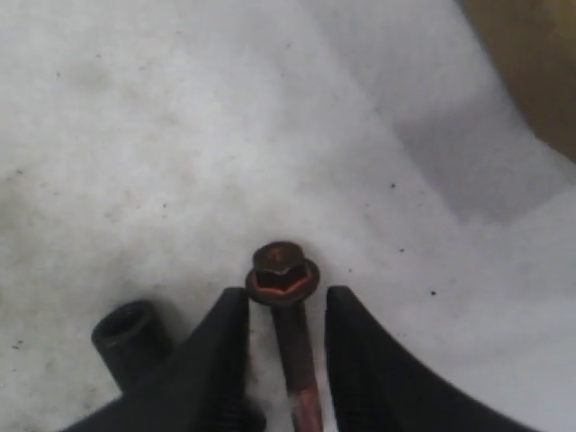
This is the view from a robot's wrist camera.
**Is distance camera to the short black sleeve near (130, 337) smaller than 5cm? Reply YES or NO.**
NO

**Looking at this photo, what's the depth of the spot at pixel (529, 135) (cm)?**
Its depth is about 12.3cm.

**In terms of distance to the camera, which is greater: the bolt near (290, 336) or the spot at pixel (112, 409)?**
I think the bolt near (290, 336).

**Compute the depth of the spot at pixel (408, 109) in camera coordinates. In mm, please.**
Somewhere near 118mm.

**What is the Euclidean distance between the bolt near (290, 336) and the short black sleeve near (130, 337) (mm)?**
44mm or so.

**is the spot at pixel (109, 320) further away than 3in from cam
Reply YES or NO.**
YES

